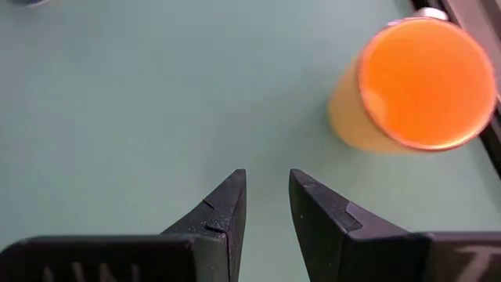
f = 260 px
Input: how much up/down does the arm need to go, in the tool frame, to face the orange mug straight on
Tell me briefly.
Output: That's 26 mm up, gripper frame.
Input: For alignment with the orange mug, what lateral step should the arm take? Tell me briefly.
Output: Estimate: 112 mm right.
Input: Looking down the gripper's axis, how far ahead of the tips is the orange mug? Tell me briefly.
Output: Still 92 mm.
